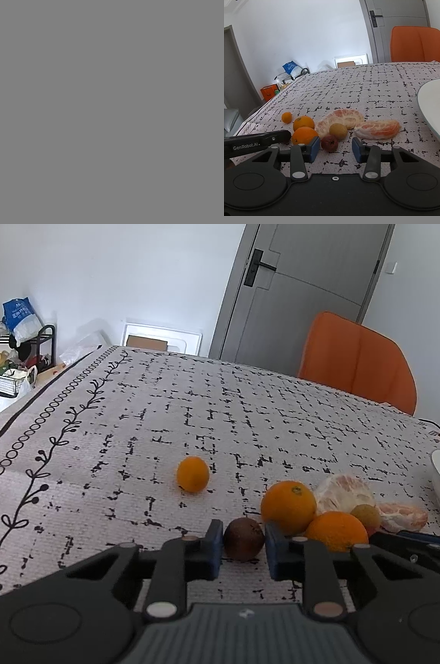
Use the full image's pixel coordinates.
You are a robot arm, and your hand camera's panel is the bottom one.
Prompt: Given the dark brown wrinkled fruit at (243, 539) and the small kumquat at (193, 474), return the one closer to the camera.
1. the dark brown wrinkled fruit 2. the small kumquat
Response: 1

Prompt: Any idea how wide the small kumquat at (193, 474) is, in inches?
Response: 1.0 in

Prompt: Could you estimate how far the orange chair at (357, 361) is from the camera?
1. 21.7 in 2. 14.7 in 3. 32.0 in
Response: 3

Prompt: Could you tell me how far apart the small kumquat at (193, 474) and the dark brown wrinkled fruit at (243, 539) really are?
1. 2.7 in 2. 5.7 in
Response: 1

